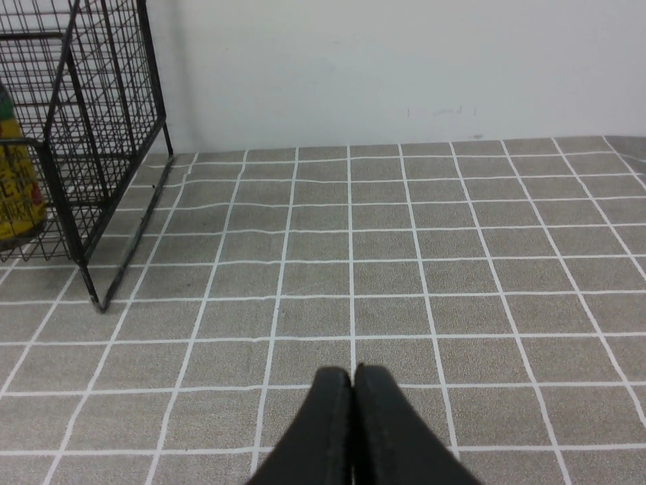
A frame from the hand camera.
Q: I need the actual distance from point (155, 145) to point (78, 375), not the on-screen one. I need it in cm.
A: about 29.4 cm
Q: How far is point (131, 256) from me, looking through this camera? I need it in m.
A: about 0.450 m
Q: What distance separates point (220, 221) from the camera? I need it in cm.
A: about 48.6 cm
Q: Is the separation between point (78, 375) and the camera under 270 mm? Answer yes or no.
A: no
